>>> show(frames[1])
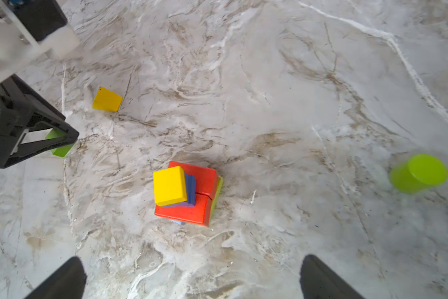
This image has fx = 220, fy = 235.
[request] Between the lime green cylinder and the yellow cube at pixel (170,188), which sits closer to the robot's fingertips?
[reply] yellow cube
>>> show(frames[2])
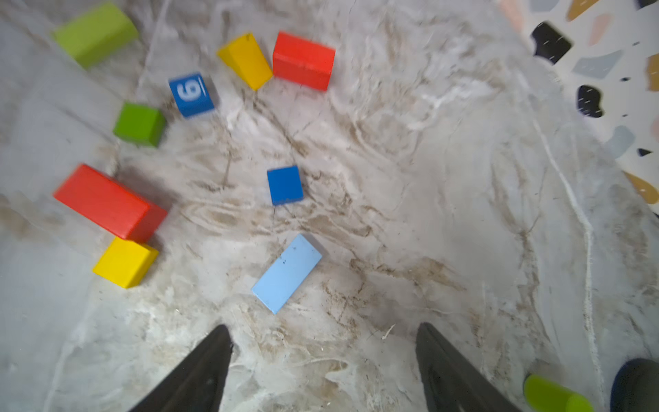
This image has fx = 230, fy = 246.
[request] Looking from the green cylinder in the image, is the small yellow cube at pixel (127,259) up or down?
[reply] up
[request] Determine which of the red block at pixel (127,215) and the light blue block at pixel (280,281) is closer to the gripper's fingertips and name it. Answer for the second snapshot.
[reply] light blue block
